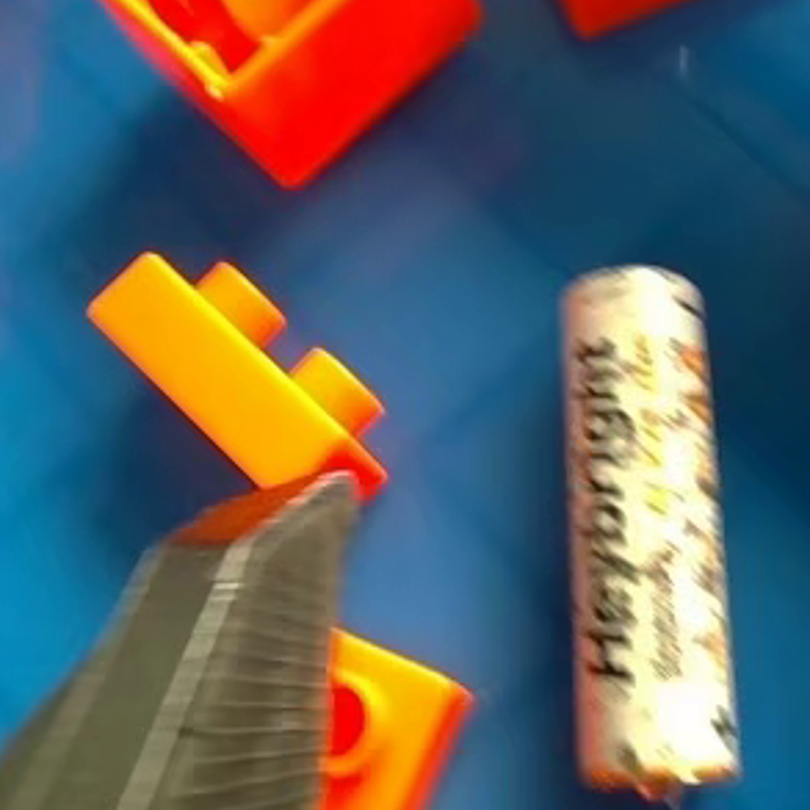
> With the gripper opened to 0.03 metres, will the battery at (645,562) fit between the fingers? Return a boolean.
true
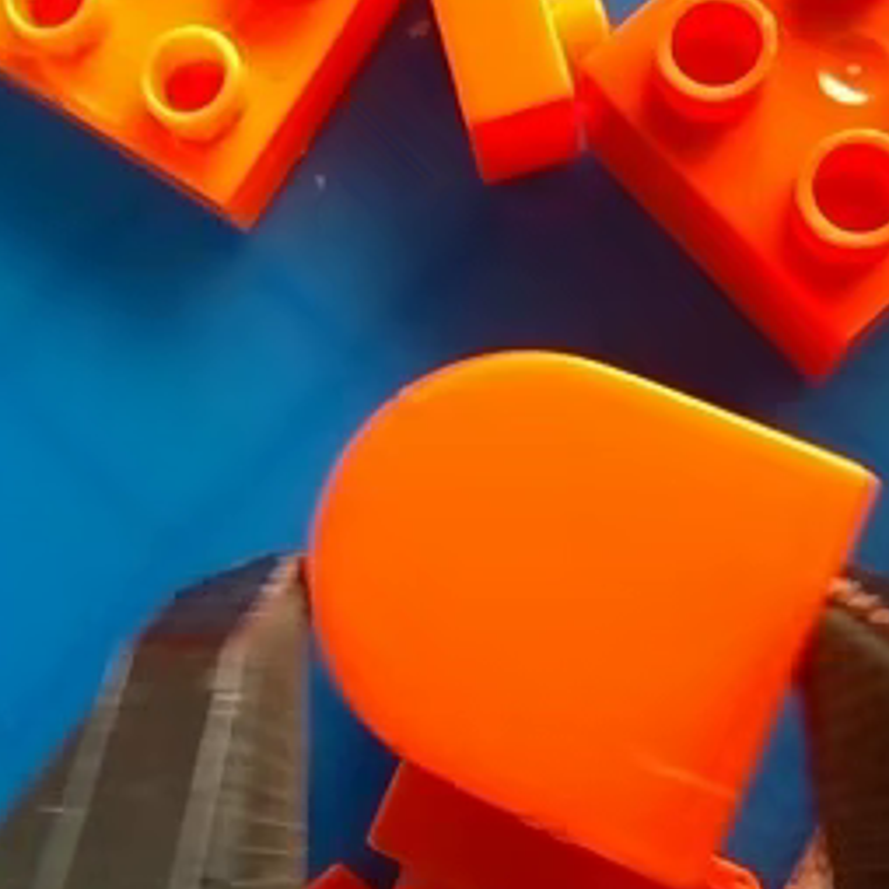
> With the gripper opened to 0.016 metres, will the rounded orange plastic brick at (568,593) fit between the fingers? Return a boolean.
false
